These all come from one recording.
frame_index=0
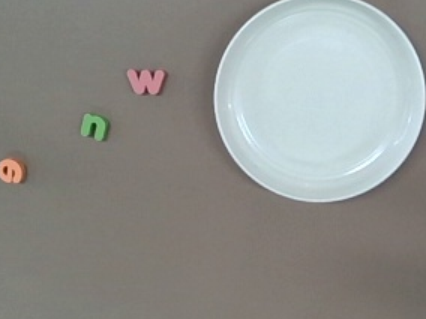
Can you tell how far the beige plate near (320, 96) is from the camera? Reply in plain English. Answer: About 55.6 cm from the camera.
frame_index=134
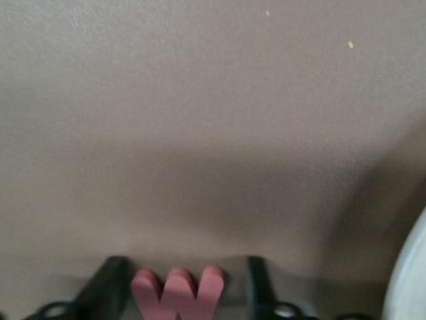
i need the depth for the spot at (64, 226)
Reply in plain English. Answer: About 15.3 cm from the camera.
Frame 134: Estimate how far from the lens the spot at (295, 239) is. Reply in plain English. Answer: The spot at (295, 239) sits about 15.6 cm away.
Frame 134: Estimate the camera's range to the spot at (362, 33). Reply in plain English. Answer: 14.2 cm from the camera.
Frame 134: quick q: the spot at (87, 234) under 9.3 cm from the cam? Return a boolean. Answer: False
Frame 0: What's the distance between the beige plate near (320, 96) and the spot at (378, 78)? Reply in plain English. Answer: Close to 5.9 cm.
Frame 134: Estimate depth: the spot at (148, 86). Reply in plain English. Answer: 14.4 cm, roughly.
